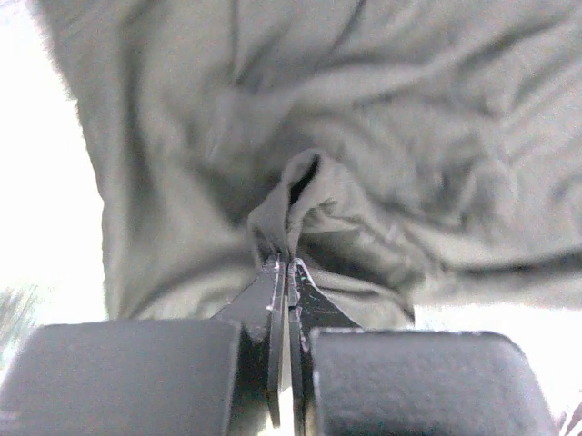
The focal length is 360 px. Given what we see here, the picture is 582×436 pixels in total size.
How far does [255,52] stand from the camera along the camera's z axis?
0.15 metres

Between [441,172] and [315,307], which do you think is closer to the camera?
[315,307]

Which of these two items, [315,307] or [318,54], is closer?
[315,307]

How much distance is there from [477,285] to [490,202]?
0.194 ft

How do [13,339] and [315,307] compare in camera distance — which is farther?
[13,339]

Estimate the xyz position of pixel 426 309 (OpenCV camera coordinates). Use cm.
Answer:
(8.5, 5.6, 22.6)

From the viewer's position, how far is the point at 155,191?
6.53 inches

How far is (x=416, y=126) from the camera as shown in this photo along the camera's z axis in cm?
18.3

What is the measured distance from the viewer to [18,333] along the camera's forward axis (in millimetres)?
175

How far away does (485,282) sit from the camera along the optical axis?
23.1 centimetres

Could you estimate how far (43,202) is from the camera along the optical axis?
15.5 centimetres

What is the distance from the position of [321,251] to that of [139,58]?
0.408 feet

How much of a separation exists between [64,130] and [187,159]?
0.167 feet

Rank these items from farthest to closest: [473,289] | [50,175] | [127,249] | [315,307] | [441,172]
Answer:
[473,289] → [441,172] → [127,249] → [50,175] → [315,307]

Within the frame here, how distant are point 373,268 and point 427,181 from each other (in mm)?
57

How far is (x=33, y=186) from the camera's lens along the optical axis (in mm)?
152

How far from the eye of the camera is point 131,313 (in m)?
0.18

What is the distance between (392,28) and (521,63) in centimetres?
7.7

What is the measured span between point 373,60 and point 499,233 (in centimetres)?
13.0

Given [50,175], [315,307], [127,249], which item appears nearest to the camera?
[315,307]

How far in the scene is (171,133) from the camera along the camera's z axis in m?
0.16

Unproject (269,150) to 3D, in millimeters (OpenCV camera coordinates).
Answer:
(-11, -34, 169)

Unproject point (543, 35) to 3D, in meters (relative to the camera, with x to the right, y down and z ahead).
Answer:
(0.125, -0.093, 0.175)
